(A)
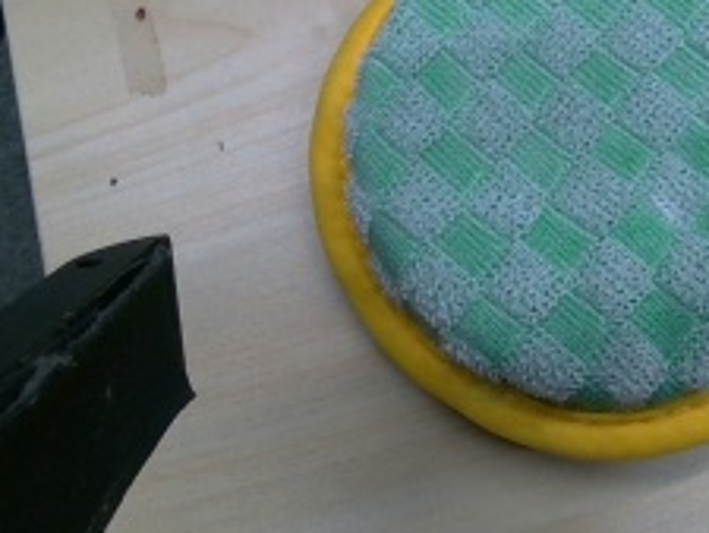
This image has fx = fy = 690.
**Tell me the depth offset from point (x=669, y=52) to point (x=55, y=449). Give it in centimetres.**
Roughly -5.5 cm.

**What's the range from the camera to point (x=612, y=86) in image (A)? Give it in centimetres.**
Roughly 12.5 cm.

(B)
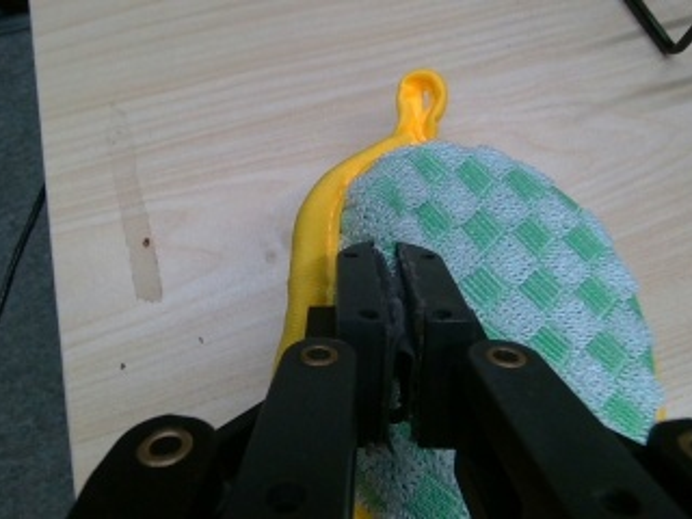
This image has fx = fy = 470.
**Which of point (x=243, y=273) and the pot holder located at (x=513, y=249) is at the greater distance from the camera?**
Point (x=243, y=273) is further.

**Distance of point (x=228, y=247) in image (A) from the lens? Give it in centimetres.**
I'd estimate 16.5 cm.

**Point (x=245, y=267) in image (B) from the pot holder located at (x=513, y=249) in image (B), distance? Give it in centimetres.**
It comes to 9.1 cm.

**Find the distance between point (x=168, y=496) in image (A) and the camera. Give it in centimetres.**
I'd estimate 15.7 cm.

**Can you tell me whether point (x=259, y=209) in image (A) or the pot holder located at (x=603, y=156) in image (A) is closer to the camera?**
The pot holder located at (x=603, y=156) in image (A) is closer.

